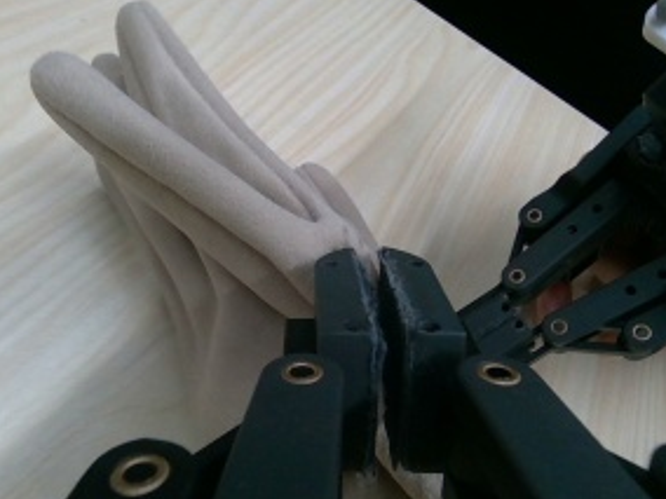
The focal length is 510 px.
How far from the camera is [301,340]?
0.09m

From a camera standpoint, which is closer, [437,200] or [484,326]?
[484,326]

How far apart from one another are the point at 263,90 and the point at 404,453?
0.21 m

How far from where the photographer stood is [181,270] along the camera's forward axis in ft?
0.55

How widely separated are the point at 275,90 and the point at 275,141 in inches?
1.46

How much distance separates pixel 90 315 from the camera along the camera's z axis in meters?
0.16

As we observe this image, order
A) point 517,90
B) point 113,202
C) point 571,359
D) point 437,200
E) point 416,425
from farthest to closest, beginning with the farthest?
point 517,90
point 437,200
point 571,359
point 113,202
point 416,425

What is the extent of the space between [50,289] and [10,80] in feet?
0.32

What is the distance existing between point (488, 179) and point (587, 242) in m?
0.12

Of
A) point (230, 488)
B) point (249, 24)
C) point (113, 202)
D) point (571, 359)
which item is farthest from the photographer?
point (249, 24)

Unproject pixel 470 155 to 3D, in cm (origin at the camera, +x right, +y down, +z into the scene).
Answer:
(7.7, -5.3, 28.8)

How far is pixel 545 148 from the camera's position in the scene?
0.32 m

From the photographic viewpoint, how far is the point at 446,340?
3.03 inches

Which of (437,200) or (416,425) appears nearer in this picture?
(416,425)

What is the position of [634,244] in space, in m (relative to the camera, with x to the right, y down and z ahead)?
(0.104, -0.002, 0.177)

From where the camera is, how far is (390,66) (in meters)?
0.31

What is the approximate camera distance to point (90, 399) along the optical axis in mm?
147

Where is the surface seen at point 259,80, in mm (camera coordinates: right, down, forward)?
(-37, -85, 258)

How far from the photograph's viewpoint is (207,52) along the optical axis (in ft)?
0.84

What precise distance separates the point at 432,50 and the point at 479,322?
23.3cm

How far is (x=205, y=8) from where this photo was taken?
10.87 inches

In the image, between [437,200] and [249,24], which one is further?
[249,24]

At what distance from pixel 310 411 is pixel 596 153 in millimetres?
152
